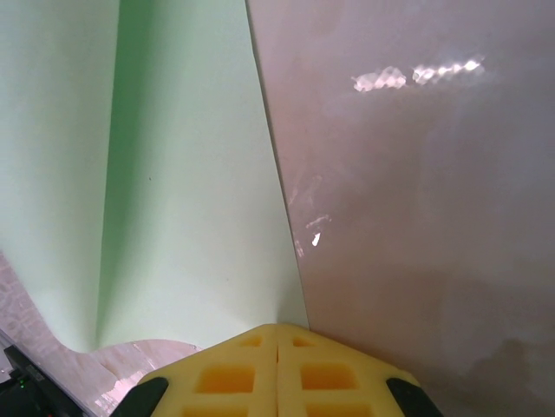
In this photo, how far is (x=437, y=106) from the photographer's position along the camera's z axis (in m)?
0.050

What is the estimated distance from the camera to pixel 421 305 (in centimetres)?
6.3

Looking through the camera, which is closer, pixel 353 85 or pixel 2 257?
pixel 353 85

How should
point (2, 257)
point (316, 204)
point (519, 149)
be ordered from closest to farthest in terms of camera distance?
point (519, 149) → point (316, 204) → point (2, 257)

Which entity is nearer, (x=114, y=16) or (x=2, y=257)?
(x=114, y=16)

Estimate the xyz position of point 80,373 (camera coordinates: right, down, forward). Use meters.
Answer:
(-0.148, 0.121, 0.252)

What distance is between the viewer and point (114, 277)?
0.131m

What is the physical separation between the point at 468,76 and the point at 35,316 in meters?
0.346

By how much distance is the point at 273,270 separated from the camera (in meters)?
0.083

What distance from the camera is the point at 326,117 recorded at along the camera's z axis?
0.199 ft

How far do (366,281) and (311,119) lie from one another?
3.3 cm

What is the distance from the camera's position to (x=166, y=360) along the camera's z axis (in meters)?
0.142

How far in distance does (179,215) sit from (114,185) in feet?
0.101

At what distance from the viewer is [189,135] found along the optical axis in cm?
8.3

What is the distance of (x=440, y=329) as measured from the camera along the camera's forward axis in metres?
0.062

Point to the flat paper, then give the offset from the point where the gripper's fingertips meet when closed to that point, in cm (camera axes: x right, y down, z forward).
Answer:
[192, 218], offset (-2.4, -3.4, 0.1)

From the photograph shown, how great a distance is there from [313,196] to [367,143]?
1.6cm

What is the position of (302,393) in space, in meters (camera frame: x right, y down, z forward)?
(0.004, 0.031, 0.059)
